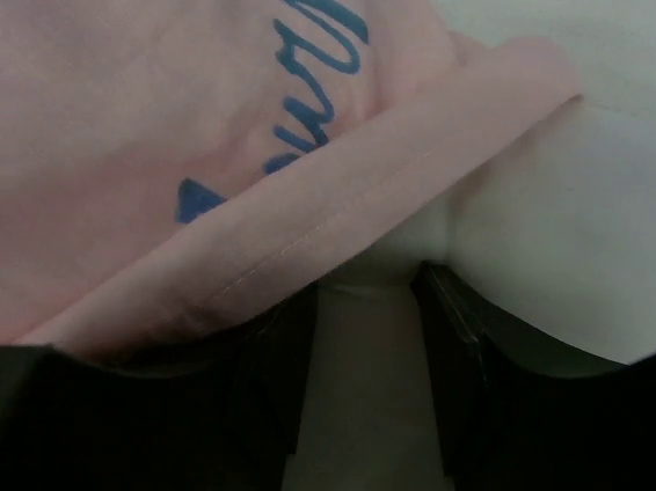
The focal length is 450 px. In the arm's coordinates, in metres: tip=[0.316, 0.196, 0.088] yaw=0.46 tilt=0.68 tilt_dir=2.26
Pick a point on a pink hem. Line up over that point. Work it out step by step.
Pink hem: at (349, 202)
Spot straight below the gripper: (359, 275)
Offset right in the image ≈ 0.002 m
Offset up in the image ≈ 0.028 m
Image right, in the arm's axes = (cos(yaw), sin(yaw)) = (cos(0.46), sin(0.46)) = (0.896, 0.444)
Image up, in the arm's axes = (-sin(yaw), cos(yaw)) = (-0.444, 0.896)
Move = offset right × image right + offset up × image up = 0.002 × (0.896, 0.444) + 0.028 × (-0.444, 0.896) = (-0.011, 0.026) m
Goal = tip + move = (0.316, 0.196) + (-0.011, 0.026) = (0.305, 0.222) m
Distance to move = √((-0.011)² + 0.026²) = 0.028 m
Lined up before moving (within 0.02 m)? 0.028 ≥ 0.02, so no
